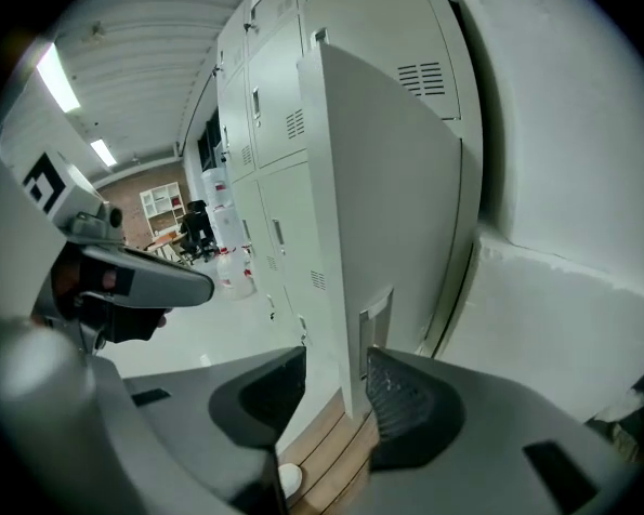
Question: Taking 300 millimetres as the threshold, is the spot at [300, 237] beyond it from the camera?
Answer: Yes

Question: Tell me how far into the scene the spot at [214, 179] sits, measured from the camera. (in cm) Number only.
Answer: 161.1

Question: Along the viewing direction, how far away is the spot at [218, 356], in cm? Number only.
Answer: 103.5

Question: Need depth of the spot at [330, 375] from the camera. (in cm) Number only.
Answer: 74.5

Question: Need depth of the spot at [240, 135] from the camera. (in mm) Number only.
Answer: 508

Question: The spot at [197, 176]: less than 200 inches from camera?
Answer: Yes

